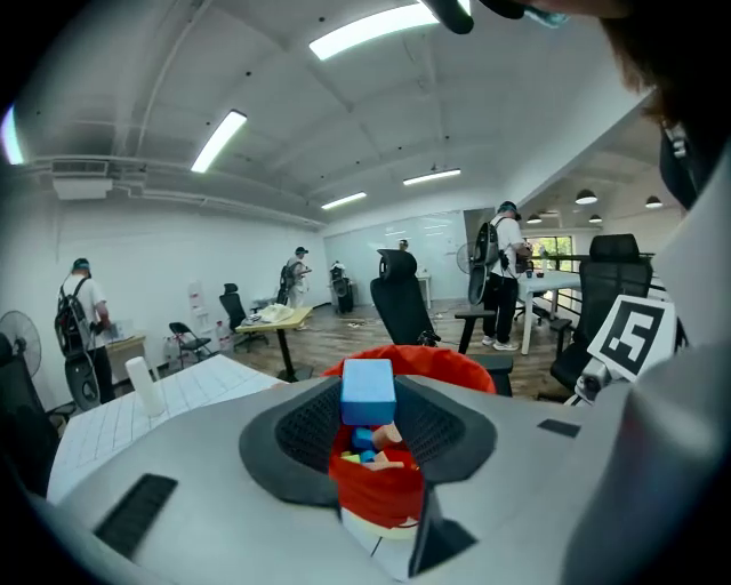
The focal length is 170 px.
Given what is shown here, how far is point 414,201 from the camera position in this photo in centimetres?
432.8

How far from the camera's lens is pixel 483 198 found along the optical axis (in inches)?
139.97

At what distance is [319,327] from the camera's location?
11.612 ft

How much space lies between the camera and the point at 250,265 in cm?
338.8

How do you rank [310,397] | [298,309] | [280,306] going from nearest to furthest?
[310,397], [280,306], [298,309]

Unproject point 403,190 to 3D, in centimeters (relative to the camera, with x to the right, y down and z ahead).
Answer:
(103.4, -287.4, 439.0)

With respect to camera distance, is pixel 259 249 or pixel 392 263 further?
pixel 259 249

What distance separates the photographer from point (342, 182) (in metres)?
4.235

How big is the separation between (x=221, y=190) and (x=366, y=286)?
428.8 cm

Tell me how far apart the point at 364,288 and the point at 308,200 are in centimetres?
317.6

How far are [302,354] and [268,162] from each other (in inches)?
155.44

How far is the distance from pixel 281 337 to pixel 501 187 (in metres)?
5.532

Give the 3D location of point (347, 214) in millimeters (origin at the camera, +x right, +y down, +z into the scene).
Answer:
(-615, -2485, 5200)

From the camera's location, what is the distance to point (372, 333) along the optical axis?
2.903 m

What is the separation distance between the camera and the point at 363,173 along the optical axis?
3923 millimetres

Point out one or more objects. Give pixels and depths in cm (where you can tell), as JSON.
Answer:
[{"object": "blue block", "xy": [369, 391], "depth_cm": 9.0}, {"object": "container", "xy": [383, 486]}]

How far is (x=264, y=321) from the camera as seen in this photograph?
1.383 metres

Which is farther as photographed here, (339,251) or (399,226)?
(339,251)
